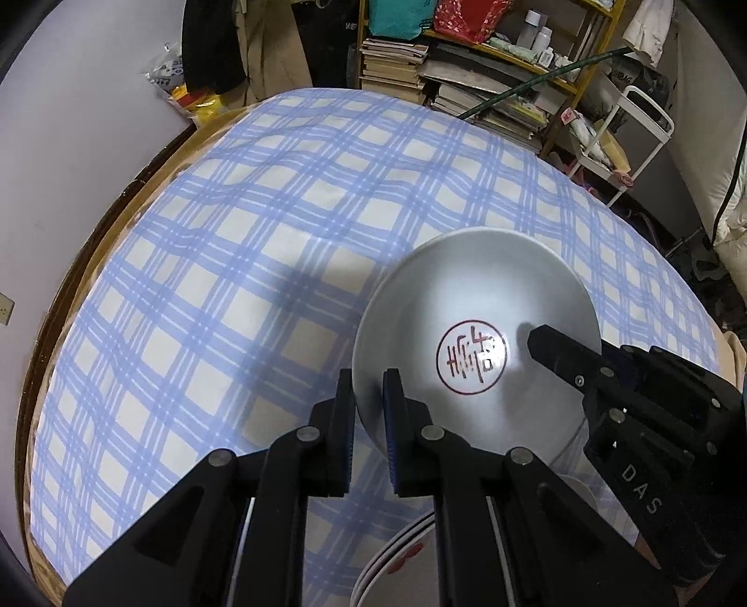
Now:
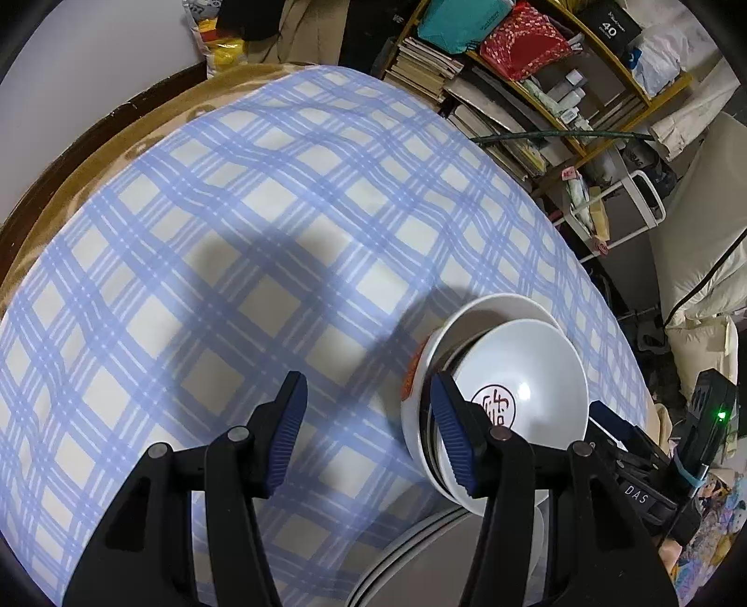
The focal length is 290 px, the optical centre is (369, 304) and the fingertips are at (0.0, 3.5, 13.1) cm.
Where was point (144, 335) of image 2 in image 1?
[155, 359]
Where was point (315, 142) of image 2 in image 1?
[272, 164]
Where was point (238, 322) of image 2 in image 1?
[222, 333]
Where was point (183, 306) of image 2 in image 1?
[179, 329]
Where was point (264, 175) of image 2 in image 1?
[229, 206]
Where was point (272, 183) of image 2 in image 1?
[236, 211]
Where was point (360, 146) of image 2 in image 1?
[313, 153]
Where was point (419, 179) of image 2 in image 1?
[379, 163]
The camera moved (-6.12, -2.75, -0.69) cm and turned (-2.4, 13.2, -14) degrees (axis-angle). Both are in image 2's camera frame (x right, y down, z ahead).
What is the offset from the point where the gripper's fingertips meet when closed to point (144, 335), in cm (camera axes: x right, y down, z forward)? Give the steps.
In image 1: (155, 359)
Lens distortion: too large to triangulate
Estimated depth: about 13.3 cm
Right of the camera: about -13.4 cm
Down from the camera: about 1.9 cm
Offset = (right, down, depth) - fingertips = (-13.4, 1.9, 13.3) - (0.0, 3.5, 13.1) = (-13.4, -1.6, 0.2) cm
Between the fingers? no
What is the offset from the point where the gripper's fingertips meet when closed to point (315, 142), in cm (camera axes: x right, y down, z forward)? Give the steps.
In image 1: (272, 164)
Lens distortion: significant, but it mostly cancels in the depth
Corrected for the turn = (272, 164) rotated by (2.4, -13.2, 14) degrees = (232, 103)
Disparity in x = 232 - 315 = -83 px
Pixels from centre = 232 - 369 = -137 px
Depth = (focal length * move right - pixels from centre * move ahead) / disparity = (290 * (-6.12) - (-137) * (-0.69)) / (-83) = (-1774.8 - 94.53) / (-83) = -1869.33 / (-83) = 22.5 cm
Right of the camera: about -4.8 cm
Down from the camera: about -14.4 cm
Offset = (right, down, depth) - fingertips = (-4.8, -14.4, 22.5) - (0.0, 3.5, 13.1) = (-4.8, -17.9, 9.4) cm
Between the fingers? no
